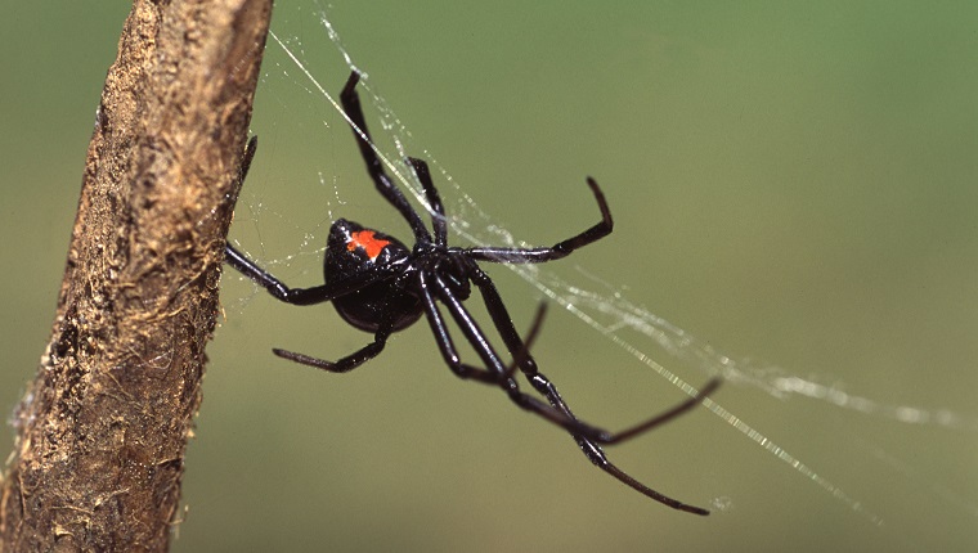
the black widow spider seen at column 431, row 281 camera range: 9 cm
